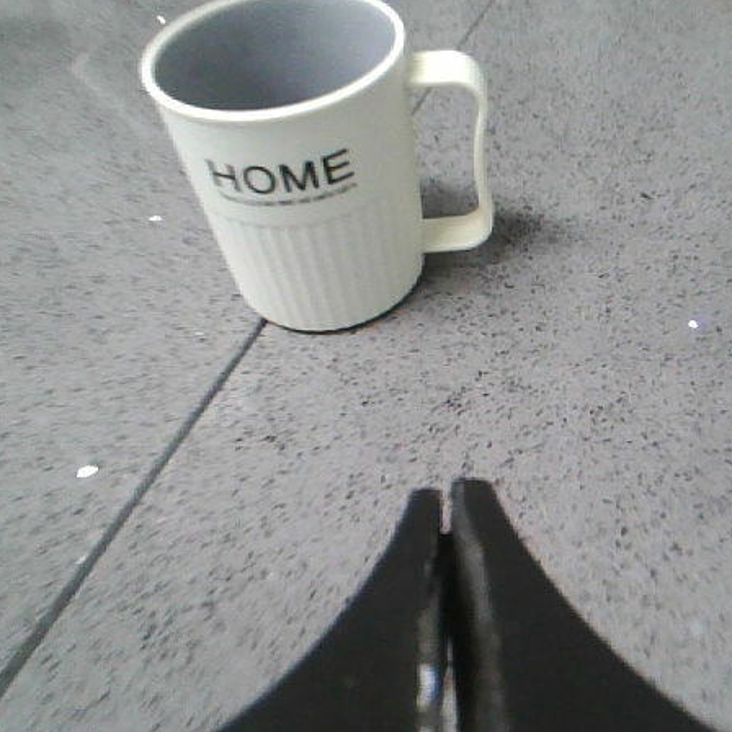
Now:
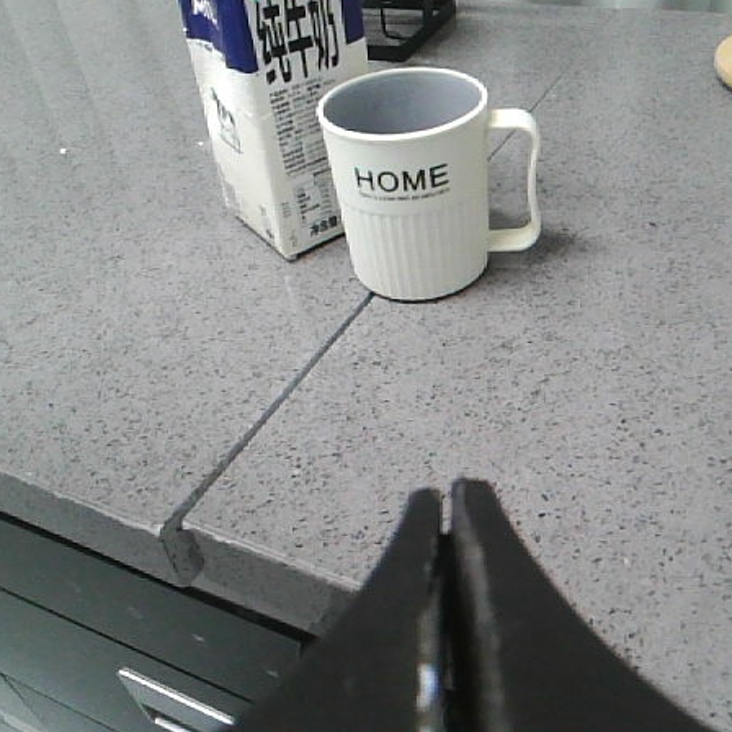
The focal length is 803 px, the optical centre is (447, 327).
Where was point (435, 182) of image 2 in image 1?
[332, 176]
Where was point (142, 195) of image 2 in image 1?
out of view
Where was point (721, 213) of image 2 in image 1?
out of view
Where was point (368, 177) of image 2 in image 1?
[229, 173]
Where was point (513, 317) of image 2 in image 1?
[461, 354]
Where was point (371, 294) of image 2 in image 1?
[263, 322]
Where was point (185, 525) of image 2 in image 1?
out of view
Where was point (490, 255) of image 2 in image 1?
[427, 258]
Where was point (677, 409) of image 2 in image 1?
[698, 508]
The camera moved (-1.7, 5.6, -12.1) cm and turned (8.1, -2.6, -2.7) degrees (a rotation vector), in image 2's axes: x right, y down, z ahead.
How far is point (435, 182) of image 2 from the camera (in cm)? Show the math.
In image 1: (332, 176)
Lens distortion: small
With the camera's turn undone = (332, 176) rotated by (-8.1, 2.6, 2.7) degrees = (375, 287)
Parallax in y = 287 - 182 = 105 px
Pixels from centre = 287 - 327 = -40 px
Depth = (focal length · move down - pixels from centre · move ahead) / parallax = (803 · 5.6 - (-40) · (-12.1)) / 105 = (4496.8 - 484) / 105 = 4012.8 / 105 = 38.2 cm
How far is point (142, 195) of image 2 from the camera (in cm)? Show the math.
In image 1: out of view, so can't triangulate
Estimated depth ≈ 53.9 cm
